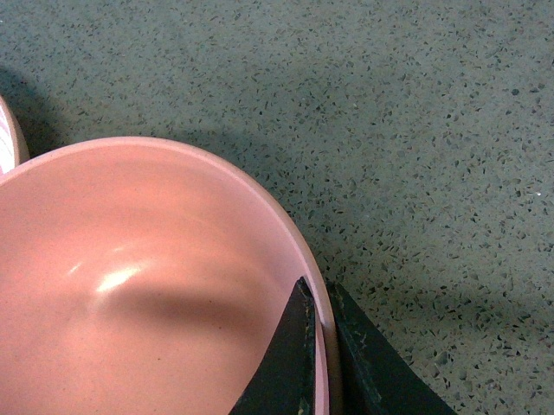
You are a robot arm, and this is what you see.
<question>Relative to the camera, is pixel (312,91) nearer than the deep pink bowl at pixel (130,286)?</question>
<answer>no</answer>
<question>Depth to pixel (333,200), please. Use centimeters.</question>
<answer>Around 15.2cm.</answer>
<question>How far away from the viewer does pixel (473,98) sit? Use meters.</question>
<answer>It's 0.158m away.</answer>
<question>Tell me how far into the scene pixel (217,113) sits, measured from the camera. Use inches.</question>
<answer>6.9in, roughly.</answer>
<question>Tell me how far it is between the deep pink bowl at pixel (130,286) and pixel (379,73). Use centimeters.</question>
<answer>That's roughly 15.2cm.</answer>
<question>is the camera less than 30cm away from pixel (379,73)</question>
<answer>yes</answer>
